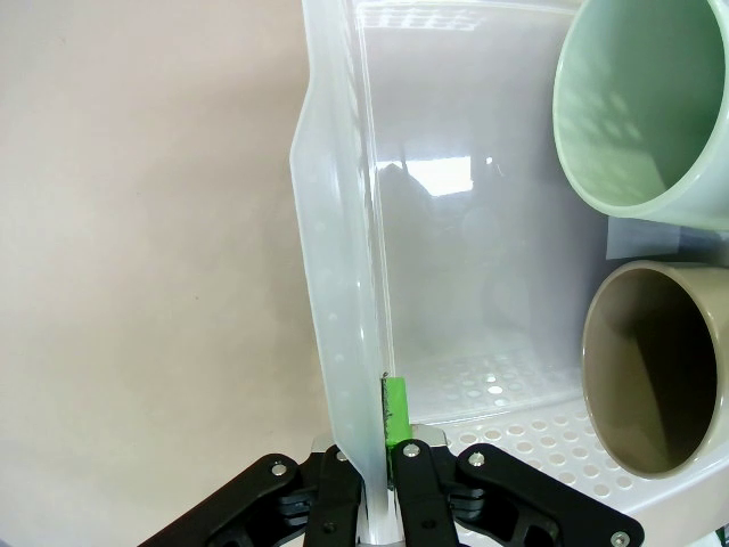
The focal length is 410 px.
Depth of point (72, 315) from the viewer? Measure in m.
That's 0.168 m.

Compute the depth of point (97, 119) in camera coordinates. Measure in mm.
142 mm, roughly.

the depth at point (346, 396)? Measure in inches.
3.6 in from the camera.

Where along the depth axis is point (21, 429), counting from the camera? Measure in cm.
It's roughly 18.6 cm from the lens.

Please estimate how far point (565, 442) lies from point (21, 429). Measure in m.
~0.314 m

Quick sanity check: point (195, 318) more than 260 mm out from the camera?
no

